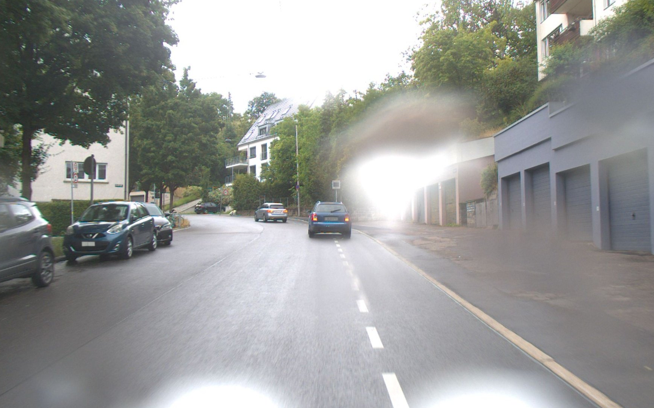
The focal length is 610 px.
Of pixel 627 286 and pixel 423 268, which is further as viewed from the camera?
pixel 423 268

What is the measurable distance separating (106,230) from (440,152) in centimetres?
2254

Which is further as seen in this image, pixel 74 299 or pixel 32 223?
pixel 32 223

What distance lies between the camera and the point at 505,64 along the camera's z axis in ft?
116

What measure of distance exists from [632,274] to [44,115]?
15.0 metres

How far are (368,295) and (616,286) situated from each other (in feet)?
12.8

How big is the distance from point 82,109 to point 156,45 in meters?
4.81

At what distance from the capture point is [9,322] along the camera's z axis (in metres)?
7.94

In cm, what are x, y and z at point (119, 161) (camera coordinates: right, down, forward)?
(-1510, -298, 4444)

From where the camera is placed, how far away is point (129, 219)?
55.8ft

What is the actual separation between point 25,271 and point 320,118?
47649mm

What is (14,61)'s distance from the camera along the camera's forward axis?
15.9 m

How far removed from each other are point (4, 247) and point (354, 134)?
1802 inches

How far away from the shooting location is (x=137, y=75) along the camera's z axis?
16.3m

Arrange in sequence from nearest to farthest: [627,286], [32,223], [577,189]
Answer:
[627,286], [32,223], [577,189]

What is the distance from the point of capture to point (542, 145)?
20334 millimetres

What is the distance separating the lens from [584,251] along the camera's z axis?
15.4 m

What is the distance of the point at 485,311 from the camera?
8119 millimetres

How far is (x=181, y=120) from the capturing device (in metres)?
45.1

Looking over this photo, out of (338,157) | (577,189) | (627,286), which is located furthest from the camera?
(338,157)

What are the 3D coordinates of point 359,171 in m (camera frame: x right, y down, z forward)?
(2.69, -2.51, 49.76)

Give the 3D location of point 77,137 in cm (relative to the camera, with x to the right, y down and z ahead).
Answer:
(-808, -207, 1986)

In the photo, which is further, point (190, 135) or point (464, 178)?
point (190, 135)
